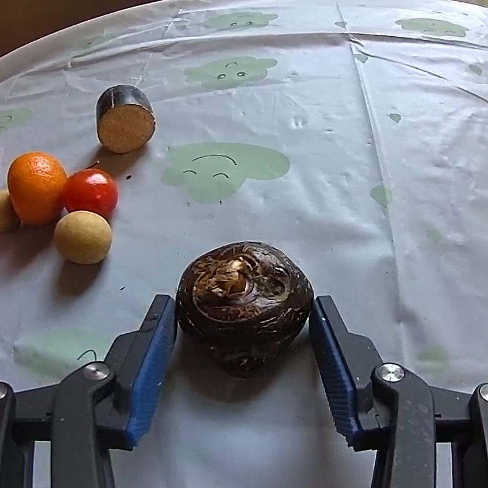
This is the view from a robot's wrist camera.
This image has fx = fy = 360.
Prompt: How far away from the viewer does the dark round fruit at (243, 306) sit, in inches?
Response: Around 4.2 inches

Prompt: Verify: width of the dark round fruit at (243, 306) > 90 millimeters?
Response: No

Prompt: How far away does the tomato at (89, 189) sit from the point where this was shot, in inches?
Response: Around 6.5 inches

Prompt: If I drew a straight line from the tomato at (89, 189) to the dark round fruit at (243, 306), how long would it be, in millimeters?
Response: Around 104 millimeters

